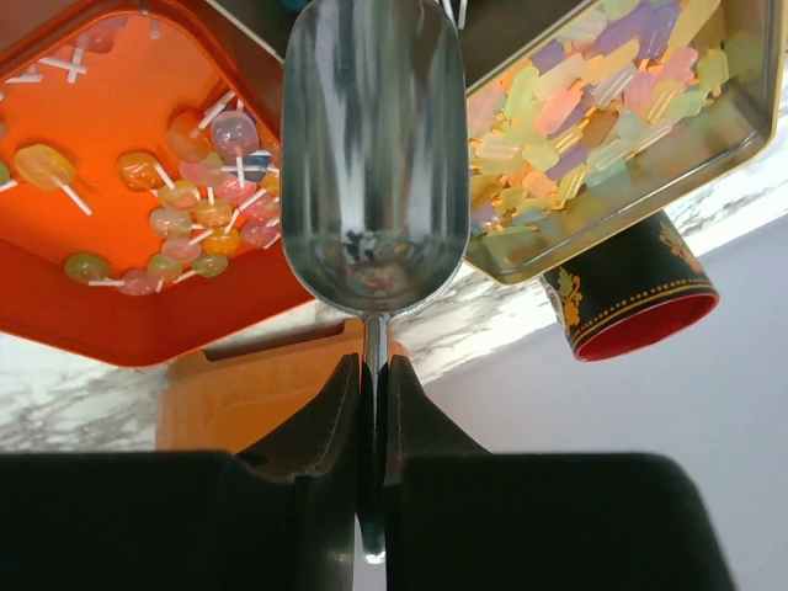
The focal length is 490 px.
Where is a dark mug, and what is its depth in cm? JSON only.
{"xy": [635, 288], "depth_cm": 32.0}
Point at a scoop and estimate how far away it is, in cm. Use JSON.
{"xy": [376, 214], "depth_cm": 11.6}
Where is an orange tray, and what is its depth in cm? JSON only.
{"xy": [118, 107], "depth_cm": 21.3}
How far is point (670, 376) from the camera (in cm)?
54.3
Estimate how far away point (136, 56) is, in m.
0.196
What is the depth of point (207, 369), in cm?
42.2
